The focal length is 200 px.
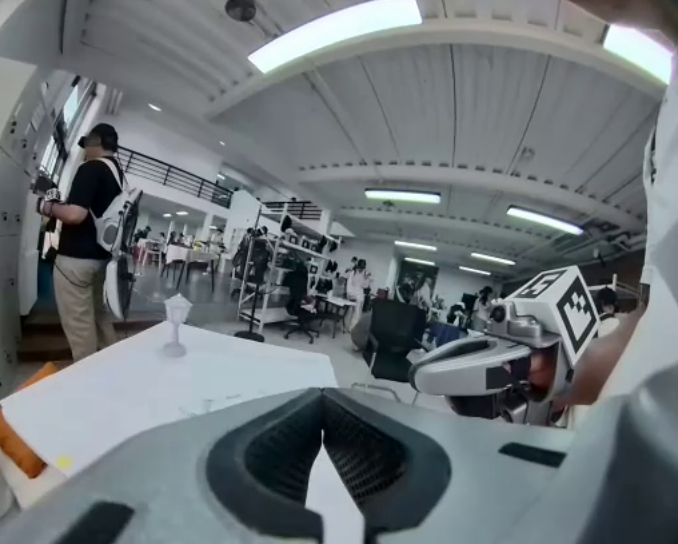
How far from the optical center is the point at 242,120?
2246 millimetres

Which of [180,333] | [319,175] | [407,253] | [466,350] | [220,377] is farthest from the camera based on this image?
[407,253]

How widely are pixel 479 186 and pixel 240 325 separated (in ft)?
13.209

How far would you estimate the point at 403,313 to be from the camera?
1.956 metres

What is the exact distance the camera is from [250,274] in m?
3.217

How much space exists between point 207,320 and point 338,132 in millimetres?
3228

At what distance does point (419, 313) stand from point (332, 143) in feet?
8.299

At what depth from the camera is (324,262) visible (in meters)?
4.381

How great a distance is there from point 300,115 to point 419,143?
1495mm

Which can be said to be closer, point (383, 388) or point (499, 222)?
point (383, 388)

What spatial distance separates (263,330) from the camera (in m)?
2.901

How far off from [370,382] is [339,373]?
0.380 metres

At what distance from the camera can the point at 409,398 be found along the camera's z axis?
1906 millimetres

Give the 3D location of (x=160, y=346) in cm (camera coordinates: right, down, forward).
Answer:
(-56.0, 23.0, 46.9)

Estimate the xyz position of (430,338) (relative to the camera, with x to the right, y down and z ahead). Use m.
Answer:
(1.941, 1.370, 3.950)

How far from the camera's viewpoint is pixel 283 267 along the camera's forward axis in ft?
10.737

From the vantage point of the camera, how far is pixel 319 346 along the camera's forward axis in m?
2.902

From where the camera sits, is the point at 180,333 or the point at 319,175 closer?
the point at 180,333

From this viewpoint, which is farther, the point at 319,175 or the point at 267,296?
the point at 319,175

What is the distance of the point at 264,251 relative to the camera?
10.250 ft

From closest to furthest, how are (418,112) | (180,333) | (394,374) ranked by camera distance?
(180,333) → (394,374) → (418,112)

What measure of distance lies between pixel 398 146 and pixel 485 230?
290.5cm

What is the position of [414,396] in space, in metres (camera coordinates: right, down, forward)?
(0.878, 1.378, 1.982)
